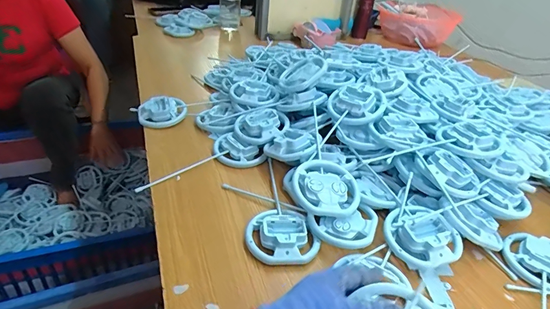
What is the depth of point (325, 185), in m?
0.533
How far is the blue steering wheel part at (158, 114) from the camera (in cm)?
75.2
